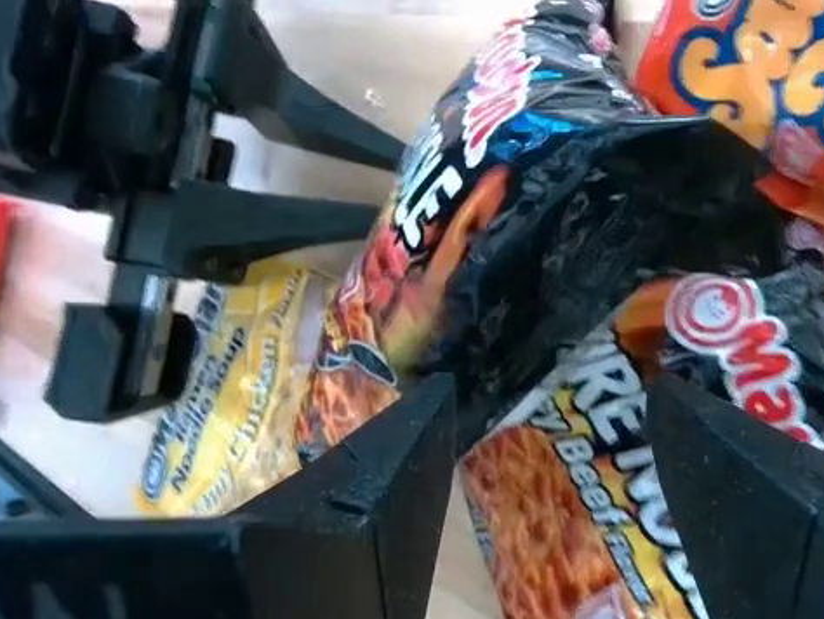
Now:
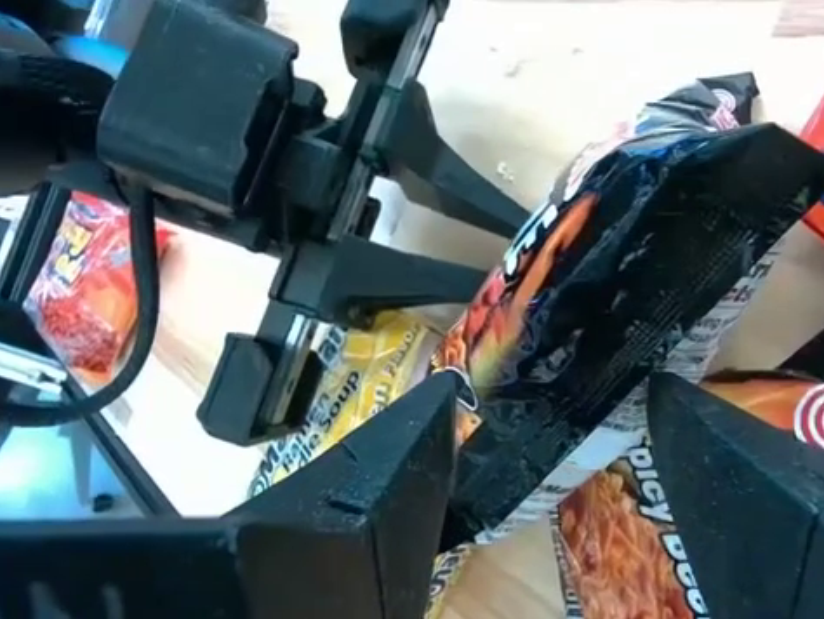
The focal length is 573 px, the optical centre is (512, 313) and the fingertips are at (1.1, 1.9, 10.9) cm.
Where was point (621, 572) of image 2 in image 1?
[518, 484]
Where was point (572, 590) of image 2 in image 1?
[477, 510]
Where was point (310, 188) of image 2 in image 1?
[130, 130]
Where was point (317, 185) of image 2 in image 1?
[138, 125]
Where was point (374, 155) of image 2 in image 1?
[208, 88]
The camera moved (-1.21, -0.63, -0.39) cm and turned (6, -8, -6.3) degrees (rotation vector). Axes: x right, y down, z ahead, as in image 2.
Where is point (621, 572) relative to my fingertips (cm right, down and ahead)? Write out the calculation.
Same point in image 1: (518, 484)
Lens distortion: small
Without the rotation = (518, 484) rotated by (-6, 8, 6.3) degrees = (577, 558)
Parallax in x = 577 - 621 = -44 px
Pixels from centre = 577 - 512 = 65 px
Depth = (focal length · move right - pixels from centre · move ahead) / parallax = (573 · (-1.21) - 65 · (-0.39)) / (-44) = (-693.33 - (-25.35)) / (-44) = -667.98 / (-44) = 15.2 cm
Right of the camera = (x - centre x) · depth / focal length = (621 - 512) · 15.2 / 573 = 2.9 cm
Down from the camera = (y - centre y) · depth / focal length = (572 - 313) · 15.2 / 573 = 6.9 cm
Offset = (right, down, depth) - fingertips = (2.9, 6.9, 15.2) - (1.1, 1.9, 10.9) = (1.8, 5.0, 4.3) cm
Between the fingers? no
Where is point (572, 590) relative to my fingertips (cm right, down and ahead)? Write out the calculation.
Same point in image 1: (477, 510)
Lens distortion: small
Without the rotation = (477, 510) rotated by (-6, 8, 6.3) degrees = (532, 579)
Parallax in x = 532 - 572 = -40 px
Pixels from centre = 532 - 512 = 20 px
Depth = (focal length · move right - pixels from centre · move ahead) / parallax = (573 · (-1.21) - 20 · (-0.39)) / (-40) = (-693.33 - (-7.8)) / (-40) = -685.53 / (-40) = 17.1 cm
Right of the camera = (x - centre x) · depth / focal length = (572 - 512) · 17.1 / 573 = 1.8 cm
Down from the camera = (y - centre y) · depth / focal length = (590 - 313) · 17.1 / 573 = 8.3 cm
Offset = (right, down, depth) - fingertips = (1.8, 8.3, 17.1) - (1.1, 1.9, 10.9) = (0.7, 6.4, 6.2) cm
Between the fingers? no
